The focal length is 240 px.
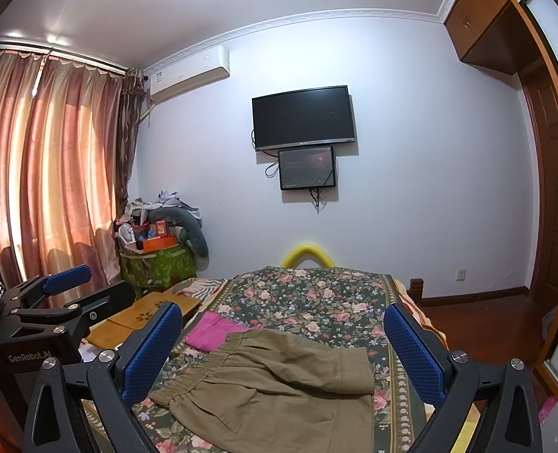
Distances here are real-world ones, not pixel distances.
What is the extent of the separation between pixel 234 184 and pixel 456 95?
2.005m

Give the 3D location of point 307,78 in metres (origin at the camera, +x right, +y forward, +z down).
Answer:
(0.217, 1.617, -1.161)

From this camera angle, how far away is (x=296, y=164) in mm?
1668

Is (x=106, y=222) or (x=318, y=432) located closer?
(x=318, y=432)

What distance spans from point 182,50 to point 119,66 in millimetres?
695

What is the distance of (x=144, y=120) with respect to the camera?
6.845 ft

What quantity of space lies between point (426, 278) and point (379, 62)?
5.741 feet

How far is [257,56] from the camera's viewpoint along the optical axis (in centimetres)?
168.2

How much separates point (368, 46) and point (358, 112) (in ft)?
2.125

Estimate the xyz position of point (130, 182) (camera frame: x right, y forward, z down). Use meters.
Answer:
(-1.526, 2.108, -0.469)

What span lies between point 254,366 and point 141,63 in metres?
2.795

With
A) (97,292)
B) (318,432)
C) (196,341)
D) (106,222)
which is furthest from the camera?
(106,222)

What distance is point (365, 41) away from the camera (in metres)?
1.433

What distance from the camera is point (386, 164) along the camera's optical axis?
5.149ft

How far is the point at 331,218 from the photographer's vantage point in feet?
5.687

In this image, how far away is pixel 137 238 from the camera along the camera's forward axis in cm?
181.3

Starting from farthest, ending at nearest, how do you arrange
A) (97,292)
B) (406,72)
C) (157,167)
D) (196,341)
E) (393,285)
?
(157,167) > (406,72) > (393,285) > (196,341) > (97,292)

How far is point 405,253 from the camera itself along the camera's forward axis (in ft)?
5.295

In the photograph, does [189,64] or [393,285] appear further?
[189,64]

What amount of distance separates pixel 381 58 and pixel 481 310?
218.5 centimetres

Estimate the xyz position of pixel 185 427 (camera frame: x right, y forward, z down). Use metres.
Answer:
(-0.145, 0.247, 0.303)

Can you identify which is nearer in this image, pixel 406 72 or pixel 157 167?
pixel 406 72

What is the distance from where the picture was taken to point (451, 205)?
57.68 inches
